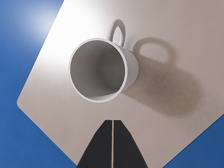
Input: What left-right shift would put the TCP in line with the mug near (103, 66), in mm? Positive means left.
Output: +23
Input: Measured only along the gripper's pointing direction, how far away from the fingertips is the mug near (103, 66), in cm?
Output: 19.0
